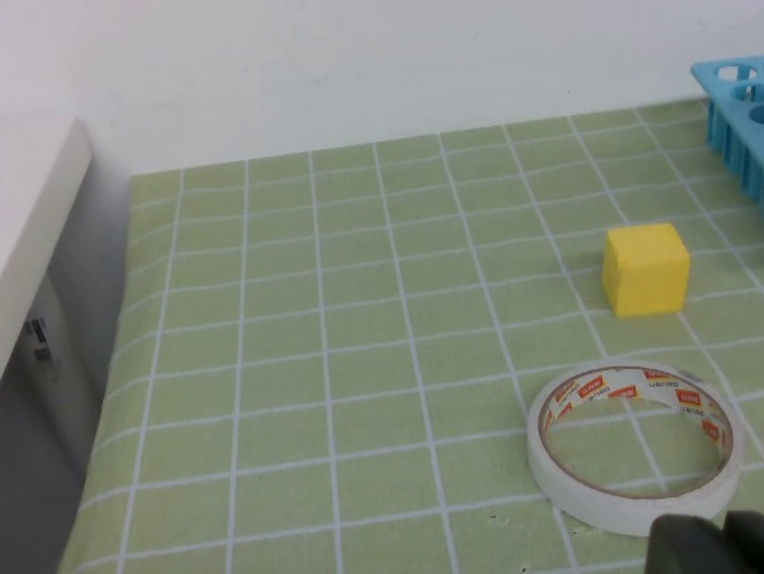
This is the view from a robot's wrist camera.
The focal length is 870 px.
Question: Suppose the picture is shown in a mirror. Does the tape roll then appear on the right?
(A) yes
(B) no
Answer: B

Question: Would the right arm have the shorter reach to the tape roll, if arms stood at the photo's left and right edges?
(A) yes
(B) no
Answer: A

